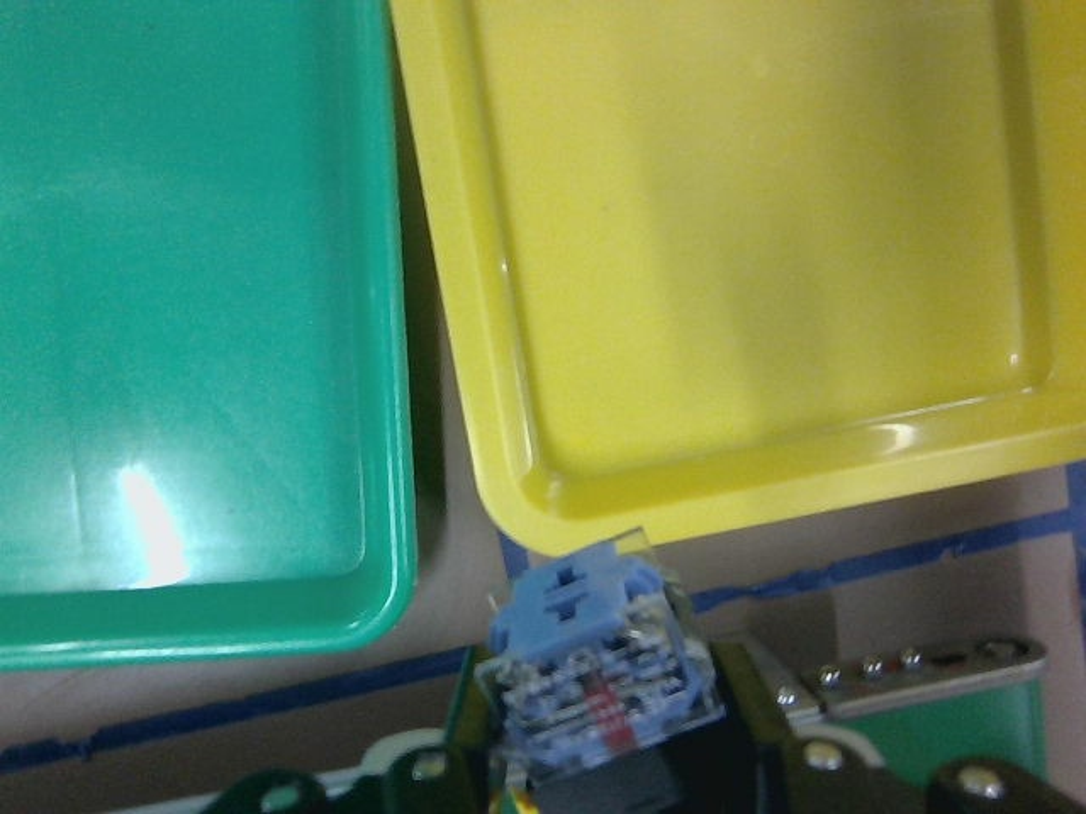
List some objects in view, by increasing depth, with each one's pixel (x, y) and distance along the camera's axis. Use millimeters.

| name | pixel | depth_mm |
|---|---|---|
| green tray | [204, 419] | 296 |
| yellow tray | [706, 265] | 304 |

